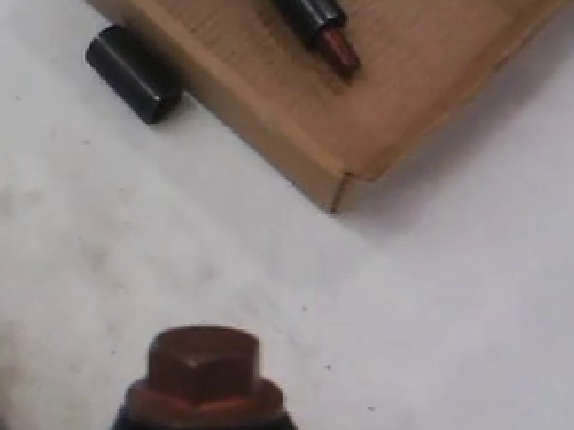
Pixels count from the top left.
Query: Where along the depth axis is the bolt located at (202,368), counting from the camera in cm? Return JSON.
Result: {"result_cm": 10.8}
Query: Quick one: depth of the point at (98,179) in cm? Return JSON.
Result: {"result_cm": 29.9}
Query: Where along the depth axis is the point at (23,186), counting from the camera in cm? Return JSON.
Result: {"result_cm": 29.6}
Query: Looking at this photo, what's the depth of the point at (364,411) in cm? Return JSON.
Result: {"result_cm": 28.1}
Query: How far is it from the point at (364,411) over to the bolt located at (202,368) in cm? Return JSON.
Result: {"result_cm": 18.2}
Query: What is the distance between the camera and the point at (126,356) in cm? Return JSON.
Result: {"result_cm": 28.1}
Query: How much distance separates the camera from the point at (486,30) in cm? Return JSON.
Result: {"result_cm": 32.5}
